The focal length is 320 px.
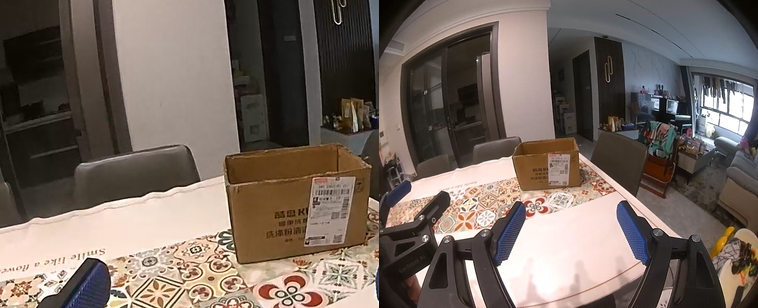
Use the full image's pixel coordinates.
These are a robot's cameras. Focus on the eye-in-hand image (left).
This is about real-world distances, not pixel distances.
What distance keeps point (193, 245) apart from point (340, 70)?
2.579 m

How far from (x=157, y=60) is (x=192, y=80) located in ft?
0.695

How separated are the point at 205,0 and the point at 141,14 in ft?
1.113

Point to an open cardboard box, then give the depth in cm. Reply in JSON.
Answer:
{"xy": [297, 203], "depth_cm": 46.5}

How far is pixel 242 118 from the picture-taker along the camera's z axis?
384.3cm

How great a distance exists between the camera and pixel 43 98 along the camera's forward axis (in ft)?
11.343

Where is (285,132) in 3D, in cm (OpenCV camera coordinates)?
(107.6, -25.5, 353.4)

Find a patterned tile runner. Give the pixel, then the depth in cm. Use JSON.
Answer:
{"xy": [163, 301], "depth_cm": 45.5}

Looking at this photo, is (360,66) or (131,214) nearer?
(131,214)

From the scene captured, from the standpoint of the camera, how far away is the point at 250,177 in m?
0.609

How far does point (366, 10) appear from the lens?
2506 mm

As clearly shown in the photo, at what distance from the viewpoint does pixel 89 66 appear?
165.6 cm

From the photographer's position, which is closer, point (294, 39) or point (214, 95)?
point (214, 95)

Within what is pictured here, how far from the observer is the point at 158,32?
1.558m

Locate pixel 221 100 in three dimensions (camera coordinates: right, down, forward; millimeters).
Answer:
(166, -290, 1710)

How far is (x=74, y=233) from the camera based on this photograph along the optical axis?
720 millimetres

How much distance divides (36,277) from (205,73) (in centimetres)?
134.4

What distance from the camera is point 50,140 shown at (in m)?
3.374

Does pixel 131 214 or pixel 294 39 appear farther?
pixel 294 39
